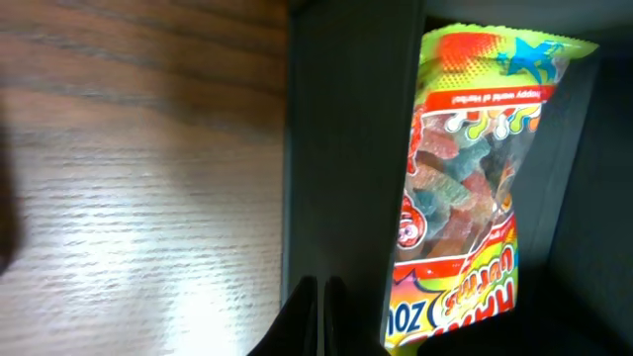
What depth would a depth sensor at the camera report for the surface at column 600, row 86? About 19 cm.
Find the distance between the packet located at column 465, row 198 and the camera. Around 15 cm.
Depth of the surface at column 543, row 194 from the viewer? Somewhere near 21 cm.
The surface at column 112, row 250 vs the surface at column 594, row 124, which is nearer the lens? The surface at column 112, row 250, it seems.
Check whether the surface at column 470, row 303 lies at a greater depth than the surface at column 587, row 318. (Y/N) N
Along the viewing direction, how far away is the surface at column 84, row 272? 13 cm or so.
